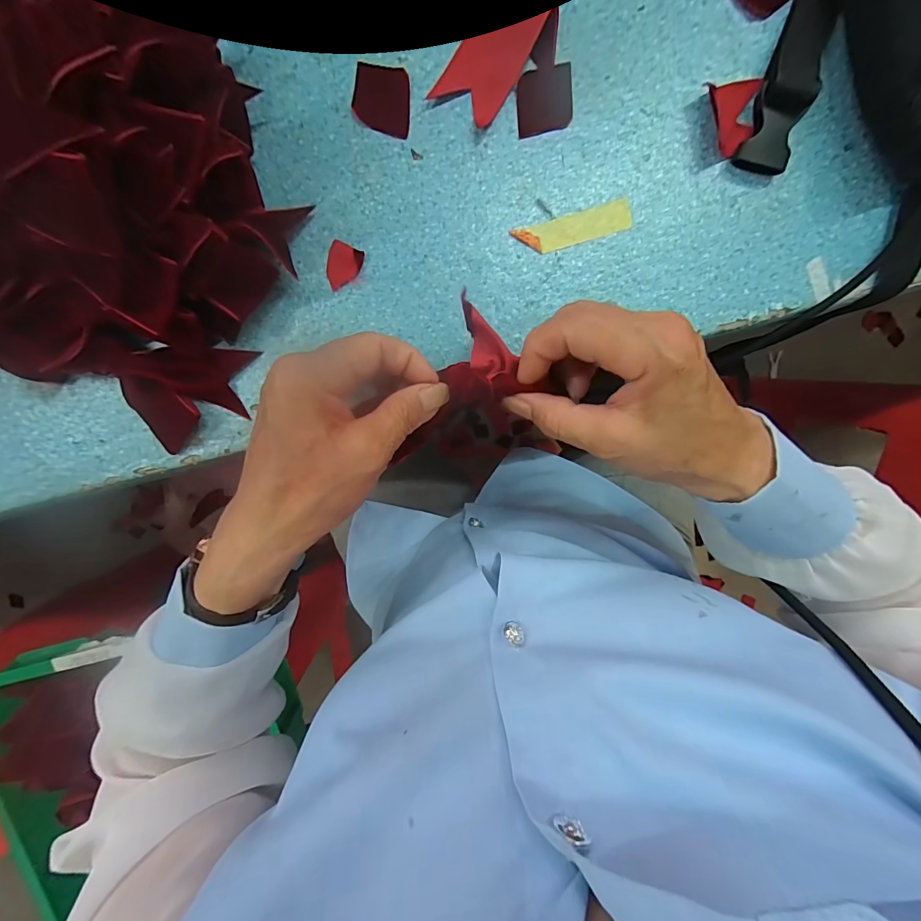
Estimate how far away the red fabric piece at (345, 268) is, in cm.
25.2
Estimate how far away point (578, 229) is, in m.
0.247
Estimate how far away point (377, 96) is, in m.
0.237
